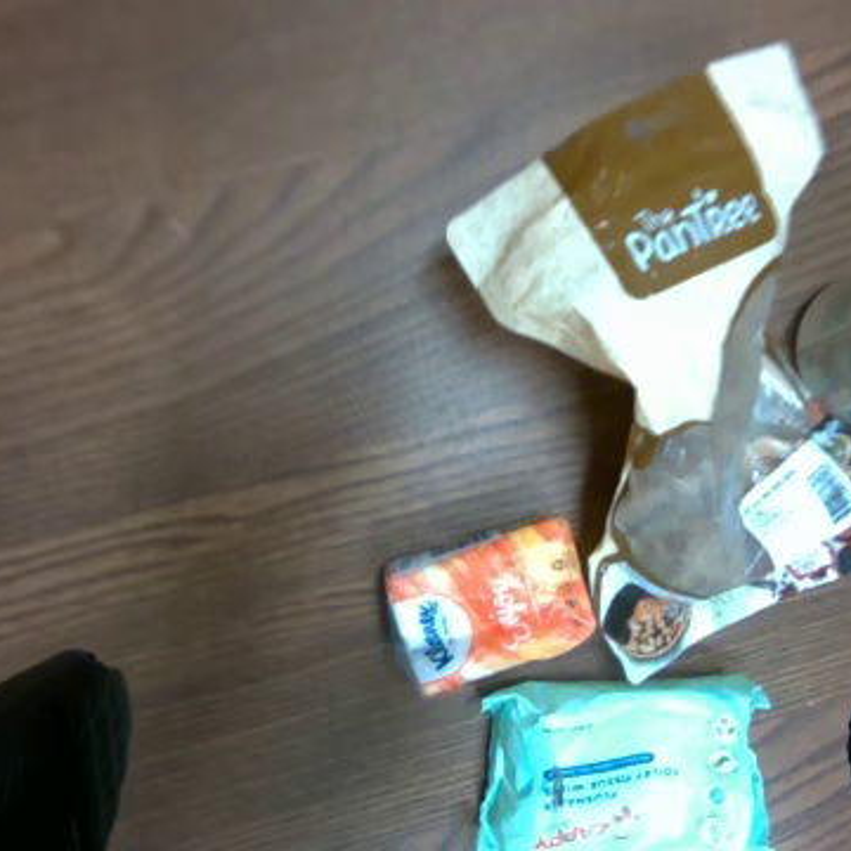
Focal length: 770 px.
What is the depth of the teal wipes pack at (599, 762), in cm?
31.5
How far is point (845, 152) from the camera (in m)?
0.35
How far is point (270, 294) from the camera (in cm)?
31.9
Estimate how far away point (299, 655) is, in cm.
31.9
